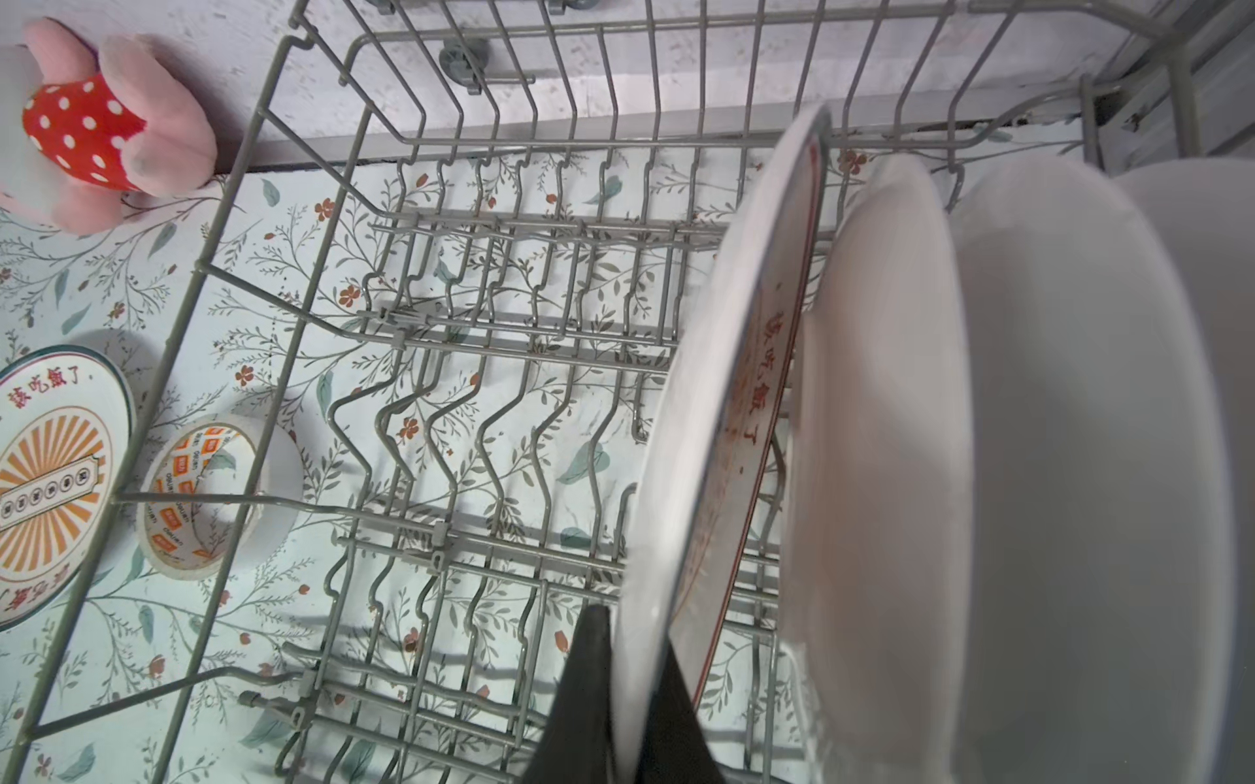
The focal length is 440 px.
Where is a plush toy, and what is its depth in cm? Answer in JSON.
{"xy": [106, 132], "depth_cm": 30.8}
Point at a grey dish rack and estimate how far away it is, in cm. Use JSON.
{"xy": [468, 58], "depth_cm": 28.1}
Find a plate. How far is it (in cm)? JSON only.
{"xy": [725, 379], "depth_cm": 6.8}
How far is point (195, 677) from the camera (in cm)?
24.3
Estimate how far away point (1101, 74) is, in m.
0.246
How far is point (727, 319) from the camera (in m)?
0.069
